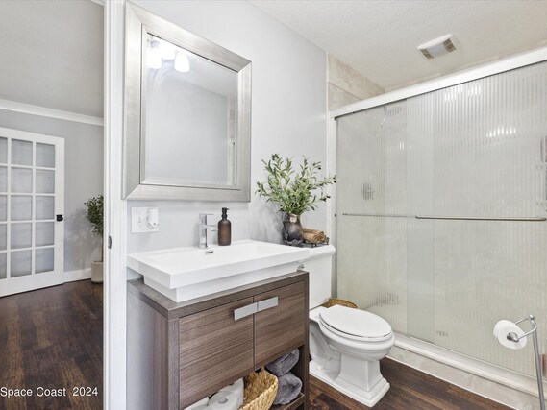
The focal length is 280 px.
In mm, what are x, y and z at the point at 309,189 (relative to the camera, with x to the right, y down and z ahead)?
(245, -107, 1927)

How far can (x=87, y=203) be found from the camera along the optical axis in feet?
13.1

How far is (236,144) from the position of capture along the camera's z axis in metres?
1.68

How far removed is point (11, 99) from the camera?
3299 mm

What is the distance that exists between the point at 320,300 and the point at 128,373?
1262mm

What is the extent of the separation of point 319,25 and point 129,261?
2071 millimetres

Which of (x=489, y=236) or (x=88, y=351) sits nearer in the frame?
(x=489, y=236)

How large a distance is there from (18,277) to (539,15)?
5647 mm

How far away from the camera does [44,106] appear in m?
3.53

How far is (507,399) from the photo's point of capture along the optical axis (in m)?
1.62

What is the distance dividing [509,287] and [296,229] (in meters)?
1.28

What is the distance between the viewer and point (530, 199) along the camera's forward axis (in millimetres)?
1570

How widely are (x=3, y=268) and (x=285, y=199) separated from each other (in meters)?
3.68

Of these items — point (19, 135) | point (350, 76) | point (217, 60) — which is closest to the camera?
point (217, 60)

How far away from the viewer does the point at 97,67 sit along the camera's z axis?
8.59ft

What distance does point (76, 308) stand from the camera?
2899 millimetres

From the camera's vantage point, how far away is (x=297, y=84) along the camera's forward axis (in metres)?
2.16

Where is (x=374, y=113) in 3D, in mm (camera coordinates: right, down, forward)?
(802, -728, 2227)

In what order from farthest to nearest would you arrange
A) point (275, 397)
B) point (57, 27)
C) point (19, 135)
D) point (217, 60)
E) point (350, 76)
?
point (19, 135) > point (350, 76) > point (57, 27) > point (217, 60) > point (275, 397)

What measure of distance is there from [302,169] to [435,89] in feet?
3.42

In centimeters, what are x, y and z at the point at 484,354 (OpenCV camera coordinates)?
(129, 92, 172)

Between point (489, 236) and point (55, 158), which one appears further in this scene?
point (55, 158)

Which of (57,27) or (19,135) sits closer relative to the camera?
(57,27)
